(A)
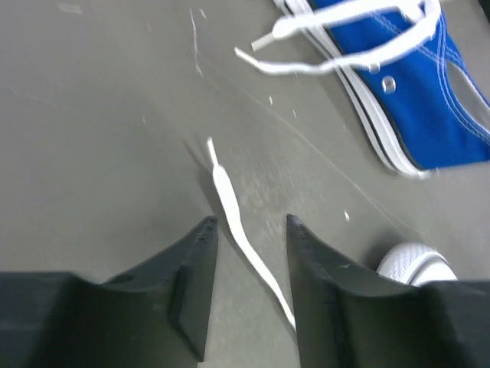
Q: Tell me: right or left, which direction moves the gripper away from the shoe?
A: Left.
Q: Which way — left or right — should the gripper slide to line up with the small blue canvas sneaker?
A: Right.
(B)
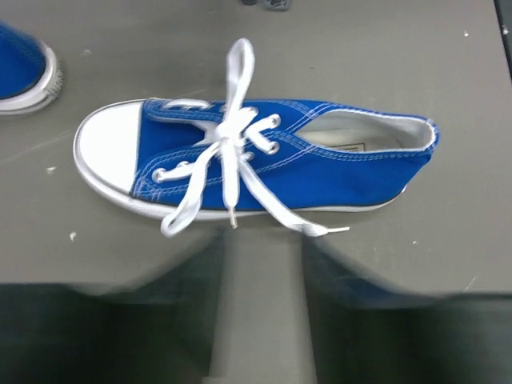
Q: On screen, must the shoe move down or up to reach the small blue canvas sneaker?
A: Down.
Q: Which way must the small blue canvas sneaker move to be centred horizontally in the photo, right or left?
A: Right.
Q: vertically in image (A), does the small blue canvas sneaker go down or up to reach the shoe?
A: Down.
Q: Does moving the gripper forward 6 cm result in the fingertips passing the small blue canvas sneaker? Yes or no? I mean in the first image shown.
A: No.
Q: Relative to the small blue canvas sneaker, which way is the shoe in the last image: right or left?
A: Left.
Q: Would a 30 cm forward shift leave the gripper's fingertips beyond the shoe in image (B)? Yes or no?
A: Yes.
